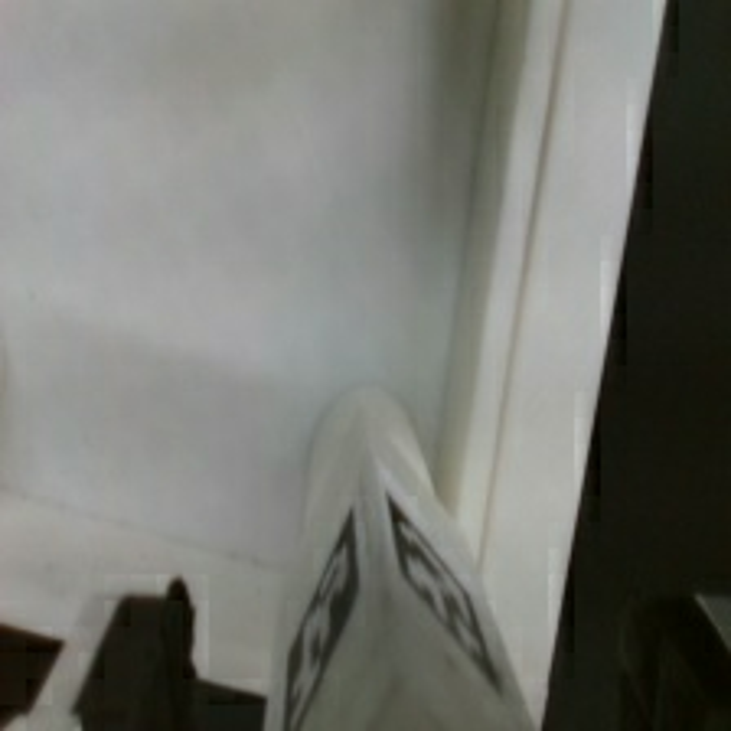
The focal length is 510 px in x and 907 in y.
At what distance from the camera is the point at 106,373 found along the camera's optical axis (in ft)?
0.46

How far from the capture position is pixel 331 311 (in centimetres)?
14.1

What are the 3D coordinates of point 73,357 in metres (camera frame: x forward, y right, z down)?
(0.138, -0.079, 0.000)

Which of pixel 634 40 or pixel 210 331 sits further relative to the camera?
pixel 210 331

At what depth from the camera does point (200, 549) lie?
0.15 metres

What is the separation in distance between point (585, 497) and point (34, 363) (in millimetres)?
156

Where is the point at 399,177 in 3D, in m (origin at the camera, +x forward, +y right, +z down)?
(0.137, 0.008, -0.027)

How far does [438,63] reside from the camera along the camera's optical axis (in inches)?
5.30

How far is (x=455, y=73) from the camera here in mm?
135

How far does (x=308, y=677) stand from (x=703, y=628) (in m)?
0.06

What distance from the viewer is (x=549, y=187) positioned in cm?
11.4

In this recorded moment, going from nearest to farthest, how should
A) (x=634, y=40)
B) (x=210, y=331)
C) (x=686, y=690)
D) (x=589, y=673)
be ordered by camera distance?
(x=686, y=690) → (x=634, y=40) → (x=210, y=331) → (x=589, y=673)

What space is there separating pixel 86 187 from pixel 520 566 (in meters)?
0.12

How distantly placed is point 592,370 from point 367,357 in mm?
57

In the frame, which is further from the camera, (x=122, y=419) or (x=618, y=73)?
(x=122, y=419)

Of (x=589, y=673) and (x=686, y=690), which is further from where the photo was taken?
(x=589, y=673)

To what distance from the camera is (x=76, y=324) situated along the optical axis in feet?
0.45

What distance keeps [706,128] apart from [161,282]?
0.15 meters

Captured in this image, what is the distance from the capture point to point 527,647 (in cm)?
12.8

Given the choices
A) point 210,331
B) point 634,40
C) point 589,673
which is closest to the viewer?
point 634,40

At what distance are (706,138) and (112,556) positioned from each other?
0.17 meters

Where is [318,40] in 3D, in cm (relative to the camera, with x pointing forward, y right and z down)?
(13.2, -1.3, -4.6)

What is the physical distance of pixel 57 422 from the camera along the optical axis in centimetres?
14.0
